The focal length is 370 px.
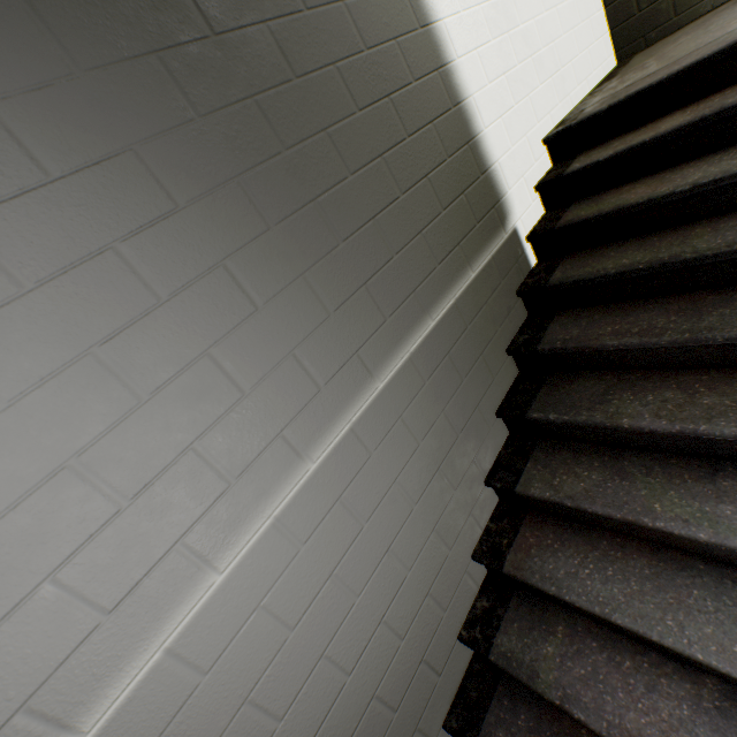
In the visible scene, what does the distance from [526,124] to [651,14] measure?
1.96 m

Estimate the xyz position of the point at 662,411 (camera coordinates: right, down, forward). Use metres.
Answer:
(1.12, 0.16, 1.41)

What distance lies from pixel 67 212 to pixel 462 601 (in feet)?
6.61

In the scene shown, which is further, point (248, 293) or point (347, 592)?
point (347, 592)

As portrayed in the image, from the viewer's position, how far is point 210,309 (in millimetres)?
1035

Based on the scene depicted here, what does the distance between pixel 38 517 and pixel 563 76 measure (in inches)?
139

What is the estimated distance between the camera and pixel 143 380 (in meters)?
0.93

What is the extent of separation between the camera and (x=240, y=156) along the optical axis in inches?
43.3

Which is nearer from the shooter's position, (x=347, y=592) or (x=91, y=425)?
(x=91, y=425)

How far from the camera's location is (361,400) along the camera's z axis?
136 centimetres

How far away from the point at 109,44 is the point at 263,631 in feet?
5.35

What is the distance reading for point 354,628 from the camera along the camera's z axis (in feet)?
4.33

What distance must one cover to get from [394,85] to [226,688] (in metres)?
2.17

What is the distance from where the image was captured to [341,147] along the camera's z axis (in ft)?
4.37

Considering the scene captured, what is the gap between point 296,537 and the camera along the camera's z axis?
1.19m

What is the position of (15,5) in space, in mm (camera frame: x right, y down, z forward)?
(-764, -787, 798)

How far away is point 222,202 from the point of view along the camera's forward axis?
1063 millimetres

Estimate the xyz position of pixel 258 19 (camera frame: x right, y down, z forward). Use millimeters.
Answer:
(-342, -1086, 1145)

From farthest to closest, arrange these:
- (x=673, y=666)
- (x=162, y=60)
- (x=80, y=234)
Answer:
(x=673, y=666), (x=162, y=60), (x=80, y=234)

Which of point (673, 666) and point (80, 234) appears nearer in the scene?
point (80, 234)

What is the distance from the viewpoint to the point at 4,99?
78cm

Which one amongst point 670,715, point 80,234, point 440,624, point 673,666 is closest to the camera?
point 80,234

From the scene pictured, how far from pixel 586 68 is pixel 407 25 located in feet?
6.75
